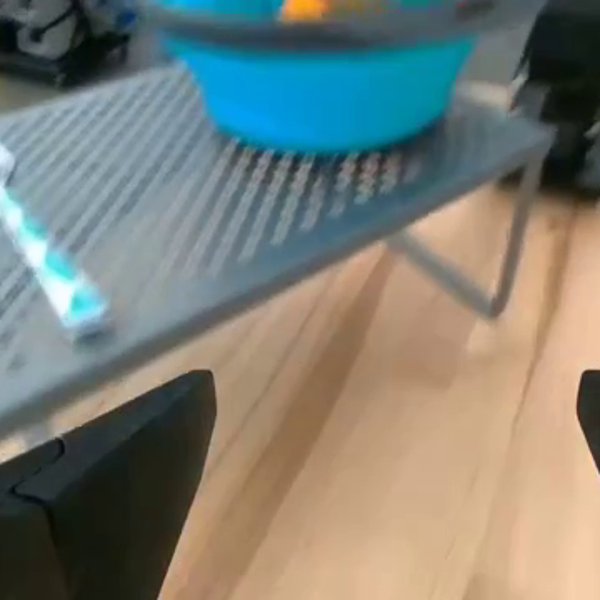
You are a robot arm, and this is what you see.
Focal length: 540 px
in-hand camera vertical offset from the tool axis to the blue bowl @ column 302, row 102: Up by 0.06 metres
the blue bowl @ column 302, row 102 lateral side relative to the gripper: Left
the blue bowl @ column 302, row 102 approach-axis distance ahead of gripper: 0.16 metres
